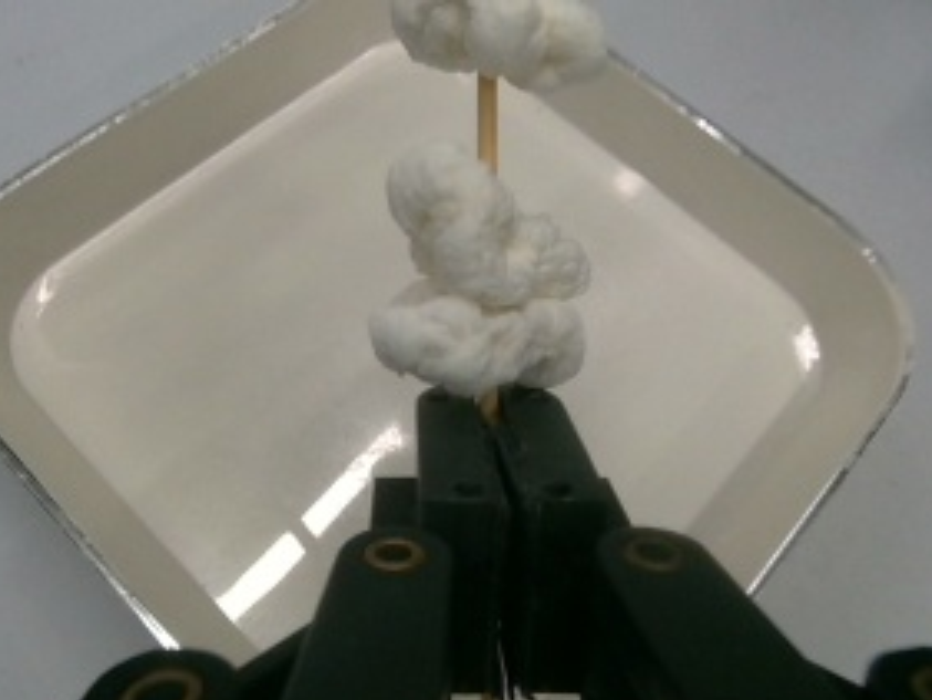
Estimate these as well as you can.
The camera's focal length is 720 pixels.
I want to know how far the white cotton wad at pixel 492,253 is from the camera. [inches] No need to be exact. 4 inches.
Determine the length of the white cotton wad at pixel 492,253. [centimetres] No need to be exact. 3 centimetres.
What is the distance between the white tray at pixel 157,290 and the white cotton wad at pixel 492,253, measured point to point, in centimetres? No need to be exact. 9 centimetres.
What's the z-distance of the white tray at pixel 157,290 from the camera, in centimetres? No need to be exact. 15 centimetres.
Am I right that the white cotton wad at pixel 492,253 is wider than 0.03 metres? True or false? False.
